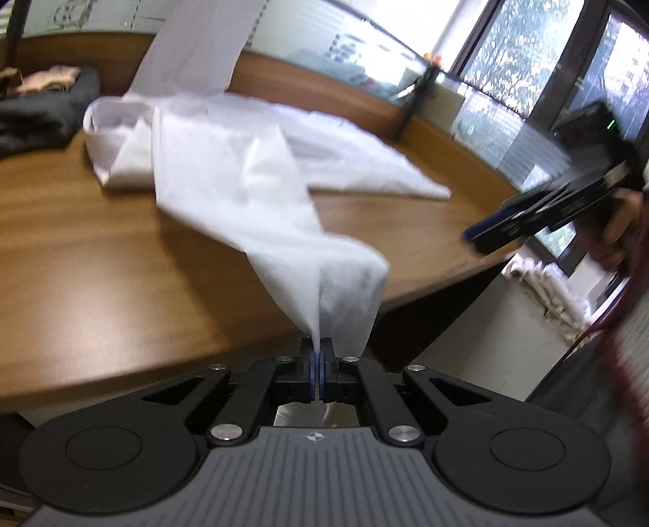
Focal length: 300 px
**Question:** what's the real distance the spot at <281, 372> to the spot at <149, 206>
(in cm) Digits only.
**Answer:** 20.7

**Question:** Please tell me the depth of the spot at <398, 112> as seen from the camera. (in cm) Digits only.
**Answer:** 89.2

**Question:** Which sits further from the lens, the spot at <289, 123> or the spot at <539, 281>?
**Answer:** spot at <539, 281>

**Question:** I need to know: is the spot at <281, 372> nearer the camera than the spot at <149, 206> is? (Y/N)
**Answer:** Y

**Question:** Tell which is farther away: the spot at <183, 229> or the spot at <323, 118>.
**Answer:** spot at <323, 118>

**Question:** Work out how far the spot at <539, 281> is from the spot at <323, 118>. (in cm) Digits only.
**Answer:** 74.9

